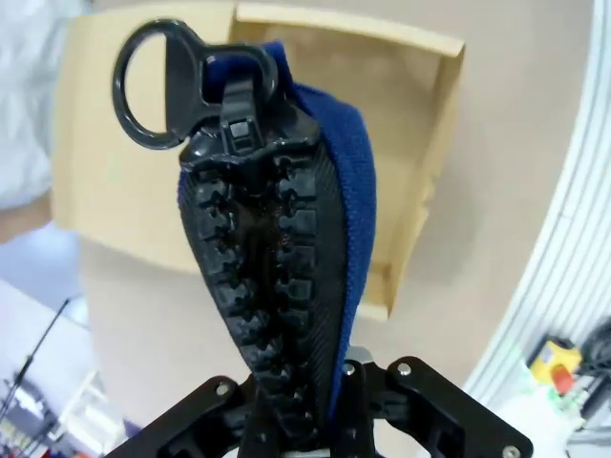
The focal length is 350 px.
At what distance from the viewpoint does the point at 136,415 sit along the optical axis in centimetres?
57.8

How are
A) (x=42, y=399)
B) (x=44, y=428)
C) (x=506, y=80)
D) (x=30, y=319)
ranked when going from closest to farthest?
(x=506, y=80) → (x=30, y=319) → (x=44, y=428) → (x=42, y=399)

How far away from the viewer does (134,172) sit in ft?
0.98

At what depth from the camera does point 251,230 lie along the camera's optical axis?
80 millimetres

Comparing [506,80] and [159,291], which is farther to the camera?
[159,291]

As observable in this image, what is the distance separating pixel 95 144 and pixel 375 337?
1.275ft

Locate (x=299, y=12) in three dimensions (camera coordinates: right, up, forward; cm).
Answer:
(-0.5, 16.8, 22.5)

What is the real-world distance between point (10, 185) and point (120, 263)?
8.46 inches

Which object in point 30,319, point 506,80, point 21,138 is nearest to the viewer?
point 506,80

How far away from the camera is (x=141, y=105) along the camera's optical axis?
0.27m

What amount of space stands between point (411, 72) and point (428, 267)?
0.688 ft

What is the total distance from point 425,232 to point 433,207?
0.095ft

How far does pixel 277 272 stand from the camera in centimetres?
8.1

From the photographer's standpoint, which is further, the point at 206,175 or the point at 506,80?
the point at 506,80

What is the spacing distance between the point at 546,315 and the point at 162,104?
0.65m

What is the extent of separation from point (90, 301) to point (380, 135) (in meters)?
0.50

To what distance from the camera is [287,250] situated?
0.263ft

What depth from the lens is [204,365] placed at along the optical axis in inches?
18.90

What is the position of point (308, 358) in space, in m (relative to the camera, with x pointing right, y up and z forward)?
(0.001, -0.031, 0.084)

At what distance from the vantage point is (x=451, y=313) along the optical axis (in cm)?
38.4

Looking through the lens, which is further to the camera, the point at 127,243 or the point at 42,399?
the point at 42,399

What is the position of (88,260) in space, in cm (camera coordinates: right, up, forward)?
(-33.3, -3.9, 45.6)

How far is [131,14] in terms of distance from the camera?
248mm
